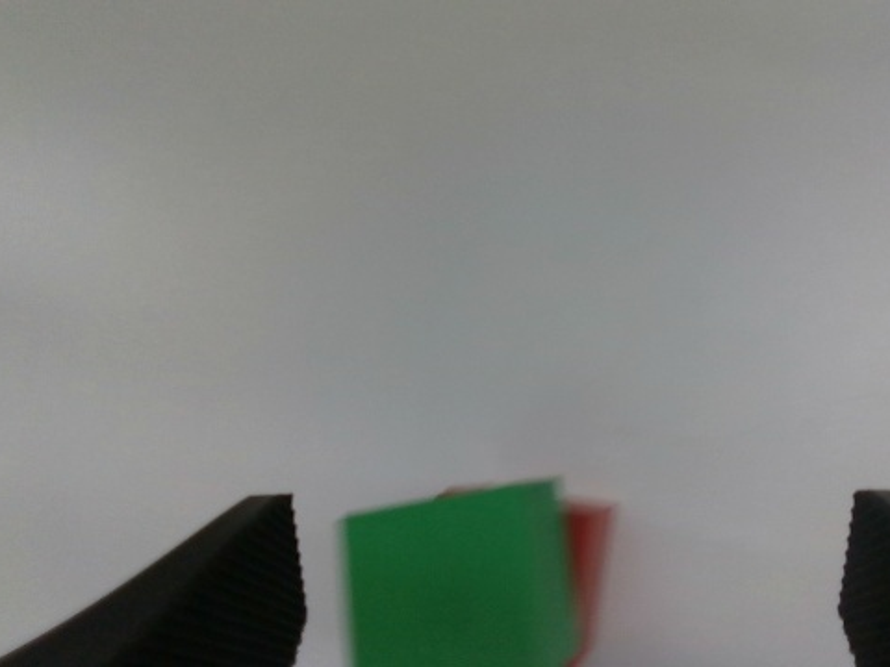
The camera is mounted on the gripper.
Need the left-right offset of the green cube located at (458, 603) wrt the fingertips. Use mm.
28 mm left.
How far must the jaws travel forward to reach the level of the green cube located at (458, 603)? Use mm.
About 71 mm.
